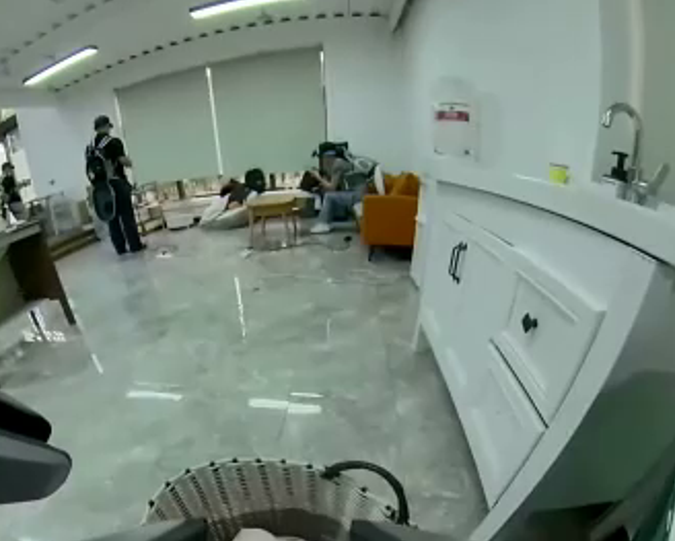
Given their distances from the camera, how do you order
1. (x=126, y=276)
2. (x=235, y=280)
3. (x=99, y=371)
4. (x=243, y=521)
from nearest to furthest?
(x=243, y=521), (x=99, y=371), (x=235, y=280), (x=126, y=276)

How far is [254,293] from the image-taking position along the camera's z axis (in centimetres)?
215.2

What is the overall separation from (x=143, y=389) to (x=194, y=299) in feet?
3.343

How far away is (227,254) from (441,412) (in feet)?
8.885

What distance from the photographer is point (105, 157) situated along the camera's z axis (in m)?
3.059

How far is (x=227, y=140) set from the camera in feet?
15.984

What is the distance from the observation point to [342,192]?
383.7 cm

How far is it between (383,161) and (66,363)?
15.170ft

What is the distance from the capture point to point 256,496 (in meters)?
0.410

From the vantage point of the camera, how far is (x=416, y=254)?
233.2cm

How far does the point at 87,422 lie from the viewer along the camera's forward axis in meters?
0.902

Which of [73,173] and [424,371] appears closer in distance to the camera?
[424,371]

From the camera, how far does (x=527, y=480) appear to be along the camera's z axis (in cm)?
46.5

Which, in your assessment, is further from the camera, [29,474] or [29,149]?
[29,149]

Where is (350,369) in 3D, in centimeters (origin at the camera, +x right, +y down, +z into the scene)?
(6.7, 42.1, 131.5)

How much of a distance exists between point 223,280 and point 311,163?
337.6 centimetres

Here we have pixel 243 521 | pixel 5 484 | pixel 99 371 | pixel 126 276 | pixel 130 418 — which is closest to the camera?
pixel 5 484

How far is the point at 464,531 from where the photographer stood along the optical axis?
2.061 feet

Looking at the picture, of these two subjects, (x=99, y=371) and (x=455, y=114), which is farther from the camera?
(x=455, y=114)

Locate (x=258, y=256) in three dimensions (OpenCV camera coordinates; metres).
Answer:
(-0.765, -0.161, 3.061)

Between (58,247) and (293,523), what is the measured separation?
18.730 ft

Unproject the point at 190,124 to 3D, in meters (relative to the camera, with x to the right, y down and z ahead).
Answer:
(-2.167, -2.423, 4.640)

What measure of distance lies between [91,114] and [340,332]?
551.5cm
